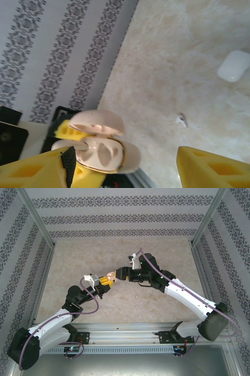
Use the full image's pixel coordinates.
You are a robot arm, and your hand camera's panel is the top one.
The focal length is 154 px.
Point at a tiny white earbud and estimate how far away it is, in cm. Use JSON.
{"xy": [180, 120], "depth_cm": 35.9}
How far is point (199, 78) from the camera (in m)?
0.357
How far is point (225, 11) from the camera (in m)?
0.345
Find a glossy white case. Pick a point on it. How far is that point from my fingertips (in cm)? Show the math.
Where the fingertips would meet: pixel (126, 153), depth ≈ 9.3 cm
Glossy white case: pixel (233, 65), depth ≈ 28.9 cm
Ahead = object depth - fingertip depth = 28.9 - 9.3 = 19.6 cm
Right of the fingertips ≈ 20.6 cm
Down from the fingertips ≈ -9.2 cm
Total distance = sqrt(ahead^2 + right^2 + down^2) = sqrt(19.6^2 + 20.6^2 + (-9.2)^2) = 29.9 cm
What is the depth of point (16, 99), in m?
0.569
